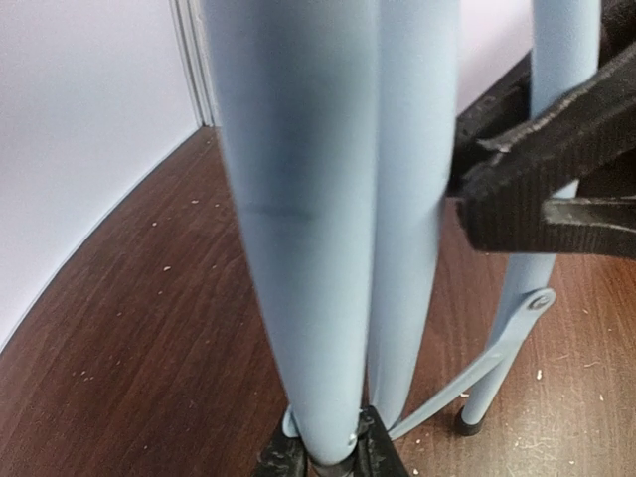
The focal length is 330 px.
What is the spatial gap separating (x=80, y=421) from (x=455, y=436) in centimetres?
29.2

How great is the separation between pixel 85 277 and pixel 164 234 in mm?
110

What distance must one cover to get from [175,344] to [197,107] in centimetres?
51.9

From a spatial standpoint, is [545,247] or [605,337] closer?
[545,247]

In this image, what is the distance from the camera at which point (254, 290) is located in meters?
0.294

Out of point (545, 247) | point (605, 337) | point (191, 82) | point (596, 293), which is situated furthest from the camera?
point (191, 82)

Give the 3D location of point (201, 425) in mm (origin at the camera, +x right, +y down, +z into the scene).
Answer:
(-90, 128, 208)

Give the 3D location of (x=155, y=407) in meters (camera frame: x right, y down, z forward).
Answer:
(-0.132, 0.123, 0.216)

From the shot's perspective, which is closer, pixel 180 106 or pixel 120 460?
pixel 120 460

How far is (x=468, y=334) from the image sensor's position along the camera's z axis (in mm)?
249

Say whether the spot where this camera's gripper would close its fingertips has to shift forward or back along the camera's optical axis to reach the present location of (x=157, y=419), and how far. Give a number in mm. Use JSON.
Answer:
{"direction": "forward", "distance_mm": 116}

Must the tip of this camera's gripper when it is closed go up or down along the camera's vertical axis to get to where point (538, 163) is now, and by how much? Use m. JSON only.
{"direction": "up", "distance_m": 0.067}

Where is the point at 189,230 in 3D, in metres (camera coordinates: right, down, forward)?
(-0.156, -0.021, 0.360)

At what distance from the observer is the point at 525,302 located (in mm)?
84

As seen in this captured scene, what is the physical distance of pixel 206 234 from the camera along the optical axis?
35.4cm

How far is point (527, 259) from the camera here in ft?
0.253

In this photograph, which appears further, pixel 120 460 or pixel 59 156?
pixel 59 156

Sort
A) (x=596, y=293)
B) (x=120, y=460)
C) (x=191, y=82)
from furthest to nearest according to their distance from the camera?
(x=191, y=82)
(x=596, y=293)
(x=120, y=460)

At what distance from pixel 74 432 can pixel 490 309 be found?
1.217 feet

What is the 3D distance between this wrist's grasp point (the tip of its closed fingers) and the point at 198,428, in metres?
0.165

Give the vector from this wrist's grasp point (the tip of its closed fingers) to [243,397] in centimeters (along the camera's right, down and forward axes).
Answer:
(-6.1, 5.6, 13.1)

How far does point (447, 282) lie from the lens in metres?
0.288

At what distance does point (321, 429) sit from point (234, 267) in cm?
26.9

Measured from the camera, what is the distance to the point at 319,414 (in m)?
0.061

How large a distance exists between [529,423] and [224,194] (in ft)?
1.316

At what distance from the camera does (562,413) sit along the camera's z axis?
0.620 feet

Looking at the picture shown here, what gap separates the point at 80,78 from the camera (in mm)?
331
